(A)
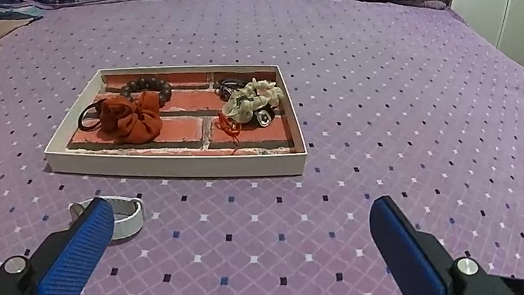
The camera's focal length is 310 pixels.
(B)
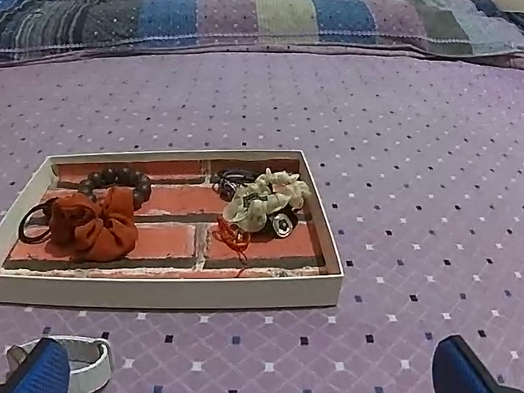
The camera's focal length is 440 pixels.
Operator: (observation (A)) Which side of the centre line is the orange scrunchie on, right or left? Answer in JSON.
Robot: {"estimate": "left"}
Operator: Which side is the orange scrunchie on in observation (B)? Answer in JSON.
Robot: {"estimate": "left"}
